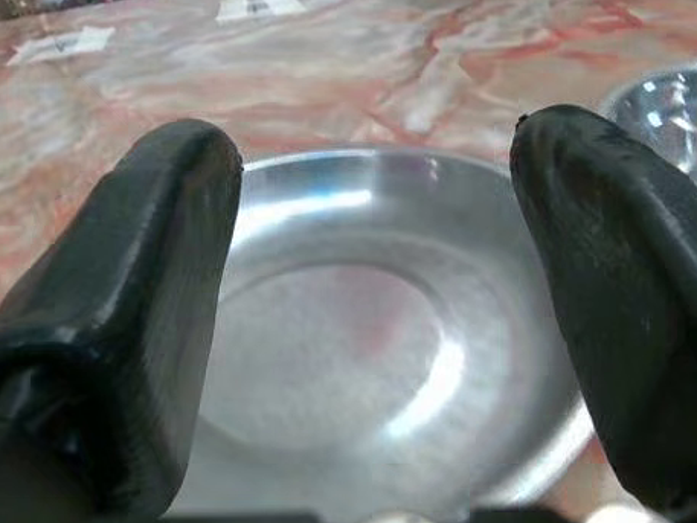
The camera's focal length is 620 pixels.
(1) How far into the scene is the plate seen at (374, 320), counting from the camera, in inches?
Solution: 8.3 inches
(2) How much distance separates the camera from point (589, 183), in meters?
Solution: 0.072 meters
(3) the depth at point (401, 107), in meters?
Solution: 0.367 meters
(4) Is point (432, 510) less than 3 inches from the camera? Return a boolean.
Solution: false
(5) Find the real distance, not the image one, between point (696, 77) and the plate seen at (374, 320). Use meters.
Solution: 0.159 meters
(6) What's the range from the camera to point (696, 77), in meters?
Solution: 0.232 meters
